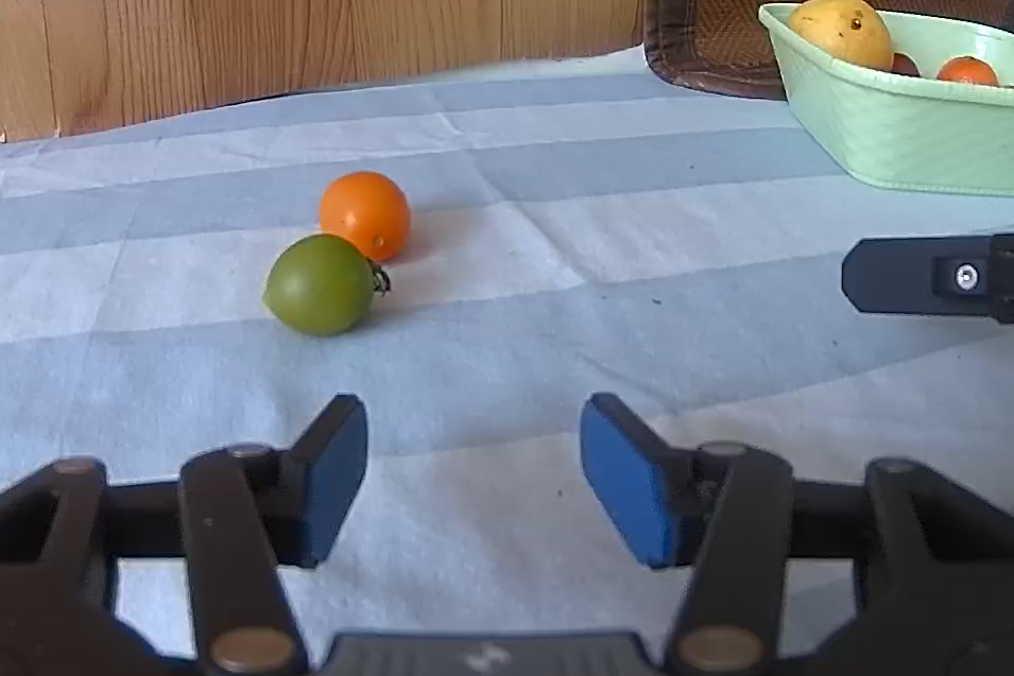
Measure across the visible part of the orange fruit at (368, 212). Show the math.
Real size ≈ 3.1 cm
Opposite edges: (327, 188), (408, 236)
Size in the image = √((408 - 327)² + (236 - 188)²) = 94 px
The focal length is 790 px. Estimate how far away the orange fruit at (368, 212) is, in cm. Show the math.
Depth = focal length × real size / size in the image = 790 × 3.1 / 94 = 26.1 cm
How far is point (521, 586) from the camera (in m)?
0.15
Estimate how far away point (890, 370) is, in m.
0.21
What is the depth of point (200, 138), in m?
0.38
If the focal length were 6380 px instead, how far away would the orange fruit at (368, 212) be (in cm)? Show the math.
Depth = focal length × real size / size in the image = 6380 × 3.1 / 94 = 210.4 cm
